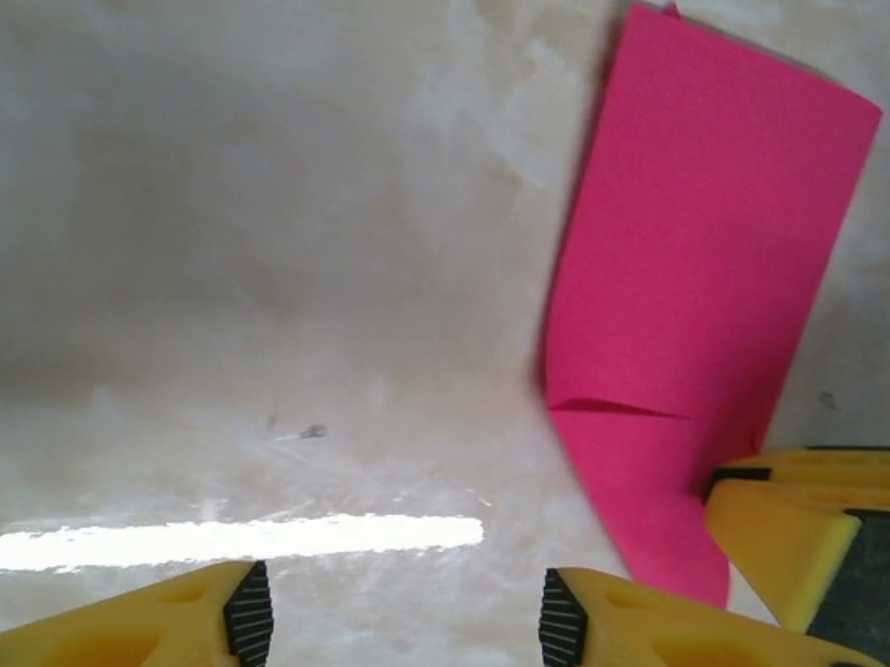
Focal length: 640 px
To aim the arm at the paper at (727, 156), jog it 8.7 centimetres to the right and 4.7 centimetres up.
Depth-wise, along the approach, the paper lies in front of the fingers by 11.1 centimetres.
